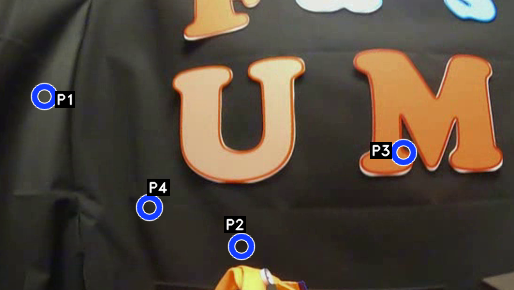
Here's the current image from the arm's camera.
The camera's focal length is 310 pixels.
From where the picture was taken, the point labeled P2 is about 71 centimeters away.
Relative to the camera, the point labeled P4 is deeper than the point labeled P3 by 14 centimeters.
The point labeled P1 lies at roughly 66 centimeters from the camera.
